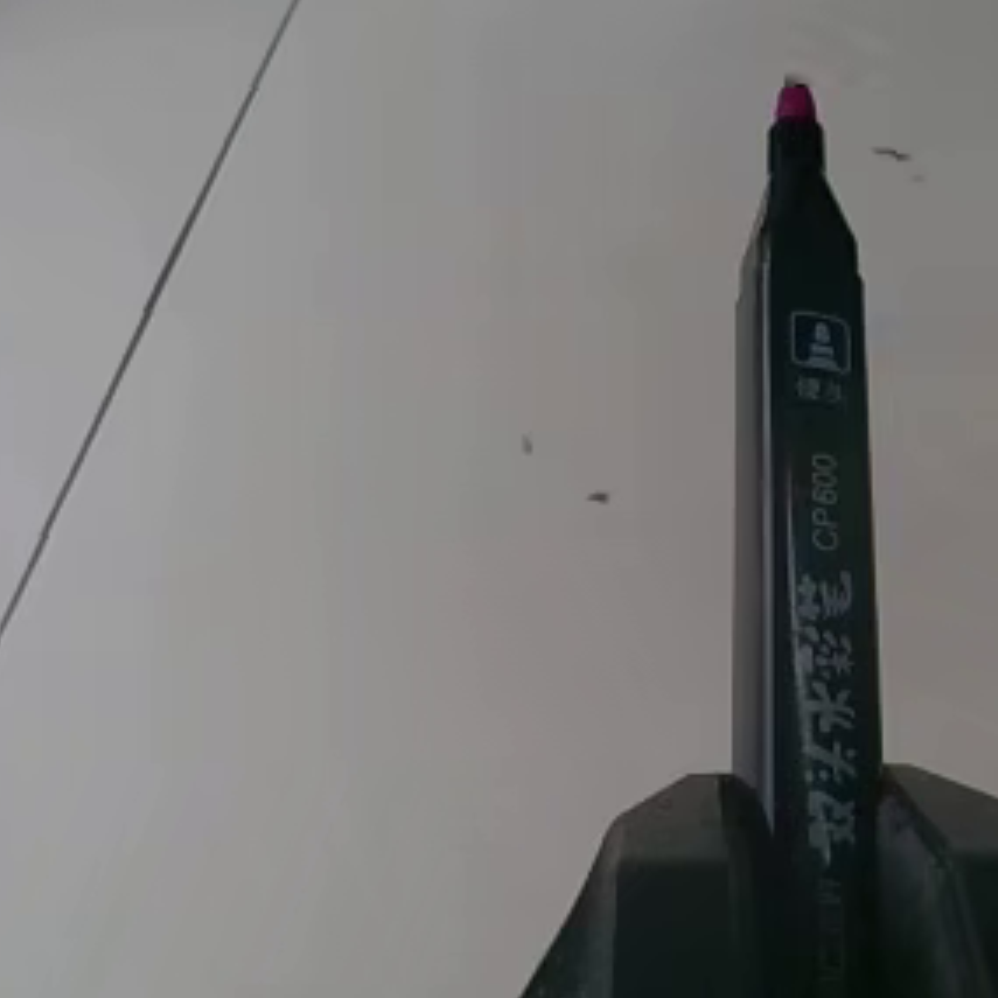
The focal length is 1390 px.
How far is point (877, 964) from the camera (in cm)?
8.4
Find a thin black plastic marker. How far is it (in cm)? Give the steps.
Position in the image: (807, 695)
Edge pixels: (736, 759), (880, 754)
Size in pixels = √((880 − 736)² + (759 − 754)²) = 144 px
Physical size ≈ 1.0 cm
Depth = focal length × physical size ÷ size in pixels = 1390 × 1.0 ÷ 144 = 9.7 cm
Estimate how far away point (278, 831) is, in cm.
21.5
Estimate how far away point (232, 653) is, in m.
0.237
